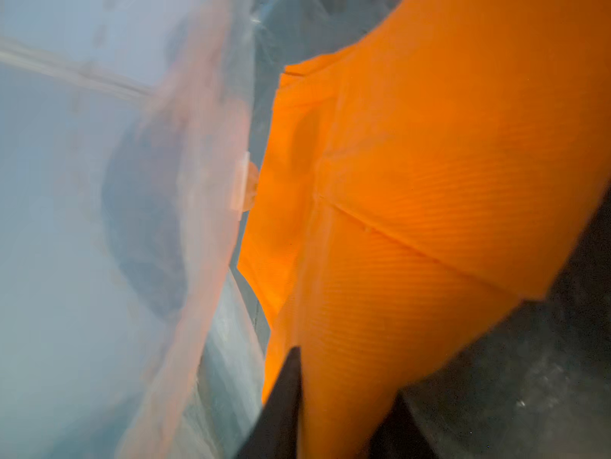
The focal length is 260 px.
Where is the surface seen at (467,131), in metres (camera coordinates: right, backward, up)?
(0.039, -0.058, 0.022)

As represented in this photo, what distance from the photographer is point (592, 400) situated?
0.087m

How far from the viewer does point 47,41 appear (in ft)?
1.830

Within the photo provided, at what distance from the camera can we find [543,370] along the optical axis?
0.098 m

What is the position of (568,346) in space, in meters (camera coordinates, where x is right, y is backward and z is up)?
(0.101, -0.093, -0.042)

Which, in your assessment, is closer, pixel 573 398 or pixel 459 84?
pixel 459 84

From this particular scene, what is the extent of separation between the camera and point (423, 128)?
0.065 metres

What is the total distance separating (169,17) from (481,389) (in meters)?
0.680

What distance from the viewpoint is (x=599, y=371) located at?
8.6 cm

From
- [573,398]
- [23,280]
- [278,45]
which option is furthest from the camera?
[23,280]

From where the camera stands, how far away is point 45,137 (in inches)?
21.53

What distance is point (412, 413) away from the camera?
0.201 ft

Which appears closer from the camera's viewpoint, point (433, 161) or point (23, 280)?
point (433, 161)

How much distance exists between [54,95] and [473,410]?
85.5 cm

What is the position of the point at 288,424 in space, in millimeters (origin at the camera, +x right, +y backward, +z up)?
(-4, -64, -44)

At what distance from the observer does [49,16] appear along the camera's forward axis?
1.669ft

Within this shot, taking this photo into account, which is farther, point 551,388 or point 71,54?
point 71,54

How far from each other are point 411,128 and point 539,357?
0.103m

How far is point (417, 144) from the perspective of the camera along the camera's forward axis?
6.5 centimetres

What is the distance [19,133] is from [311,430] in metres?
0.810

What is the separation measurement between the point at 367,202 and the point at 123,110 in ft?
2.132

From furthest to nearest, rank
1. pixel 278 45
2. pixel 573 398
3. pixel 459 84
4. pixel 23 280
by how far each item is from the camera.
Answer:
pixel 23 280, pixel 278 45, pixel 573 398, pixel 459 84

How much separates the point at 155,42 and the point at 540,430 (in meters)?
0.721
